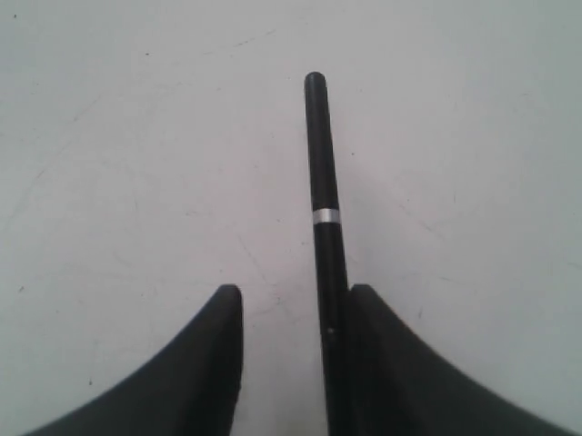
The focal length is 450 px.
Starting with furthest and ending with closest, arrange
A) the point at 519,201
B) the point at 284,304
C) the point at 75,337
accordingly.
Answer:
1. the point at 519,201
2. the point at 284,304
3. the point at 75,337

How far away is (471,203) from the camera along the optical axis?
218mm

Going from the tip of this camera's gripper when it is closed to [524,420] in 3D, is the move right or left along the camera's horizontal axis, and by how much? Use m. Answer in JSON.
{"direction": "right", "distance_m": 0.031}

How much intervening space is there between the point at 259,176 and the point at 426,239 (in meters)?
0.080

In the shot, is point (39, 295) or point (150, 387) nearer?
point (150, 387)

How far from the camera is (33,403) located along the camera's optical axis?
4.96 inches

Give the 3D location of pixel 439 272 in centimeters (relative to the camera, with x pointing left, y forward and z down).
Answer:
(-6.5, 19.6, 3.2)

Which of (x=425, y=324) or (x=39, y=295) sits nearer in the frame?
(x=425, y=324)

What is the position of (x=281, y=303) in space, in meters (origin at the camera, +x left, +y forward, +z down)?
(0.003, 0.164, 0.039)

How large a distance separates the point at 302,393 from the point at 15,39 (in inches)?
6.30

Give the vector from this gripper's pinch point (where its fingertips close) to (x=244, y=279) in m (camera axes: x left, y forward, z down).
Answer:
(0.018, 0.042, -0.002)

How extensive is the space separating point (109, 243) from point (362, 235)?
3.85 inches

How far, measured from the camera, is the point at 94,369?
0.442ft

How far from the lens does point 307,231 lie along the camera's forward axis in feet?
0.586

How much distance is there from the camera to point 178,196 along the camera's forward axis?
0.535ft

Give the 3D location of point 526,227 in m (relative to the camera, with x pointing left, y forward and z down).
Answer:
(-0.118, 0.227, 0.015)

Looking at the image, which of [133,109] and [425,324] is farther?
[133,109]

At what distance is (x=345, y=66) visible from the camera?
0.218m

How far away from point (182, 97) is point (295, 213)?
6.4cm

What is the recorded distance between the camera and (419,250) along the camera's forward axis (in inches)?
7.72

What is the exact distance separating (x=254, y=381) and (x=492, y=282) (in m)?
0.120

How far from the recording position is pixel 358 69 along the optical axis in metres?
0.221

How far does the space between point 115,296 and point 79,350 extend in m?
0.018

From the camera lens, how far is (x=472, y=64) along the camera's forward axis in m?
0.258

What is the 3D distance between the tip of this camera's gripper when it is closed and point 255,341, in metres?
0.042

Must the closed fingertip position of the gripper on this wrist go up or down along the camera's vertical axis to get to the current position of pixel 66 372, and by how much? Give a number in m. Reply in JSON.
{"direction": "down", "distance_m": 0.019}

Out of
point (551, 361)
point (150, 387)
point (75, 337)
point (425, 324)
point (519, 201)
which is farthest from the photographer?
point (519, 201)
